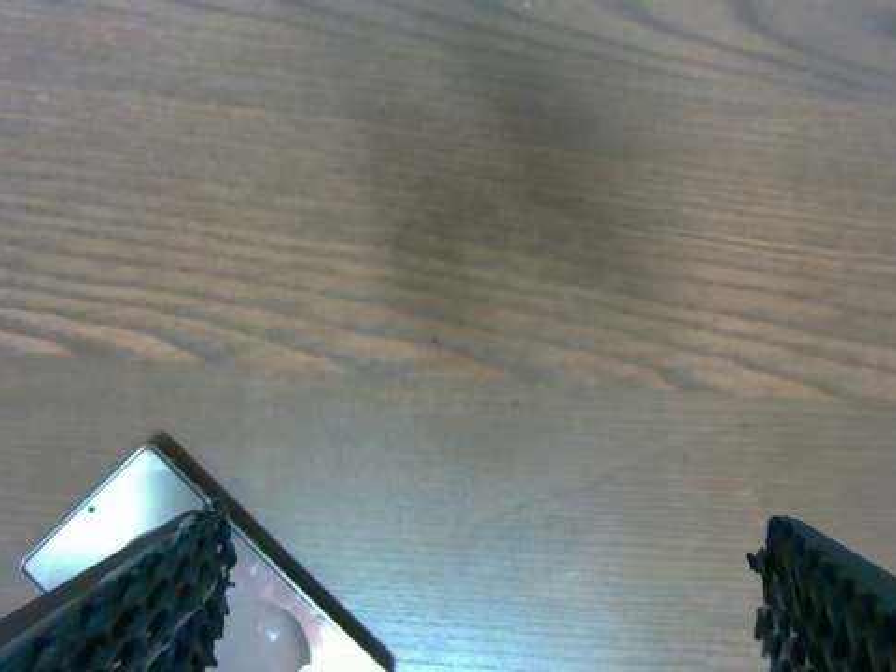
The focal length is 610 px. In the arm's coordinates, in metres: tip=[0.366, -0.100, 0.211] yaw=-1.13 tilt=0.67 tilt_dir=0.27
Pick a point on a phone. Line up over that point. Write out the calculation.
Phone: pixel (294, 633)
Going straight down, the gripper lands at: (447, 490)
Gap right in the picture ≈ -0.069 m
Gap up in the picture ≈ -0.065 m
Picture right, in the arm's axes = (cos(yaw), sin(yaw)) = (cos(-1.13), sin(-1.13)) = (0.427, -0.904)
Picture up, in the arm's axes = (-sin(yaw), cos(yaw)) = (0.904, 0.427)
Move = gap right × picture right + gap up × picture up = -0.069 × (0.427, -0.904) + (-0.065) × (0.904, 0.427) = (-0.088, 0.035) m
Target = tip + move = (0.366, -0.100) + (-0.088, 0.035) = (0.278, -0.065) m
Distance to move = √((-0.088)² + 0.035²) = 0.095 m
Lined up to begin with (within 0.02 m)? 0.095 ≥ 0.02, so no
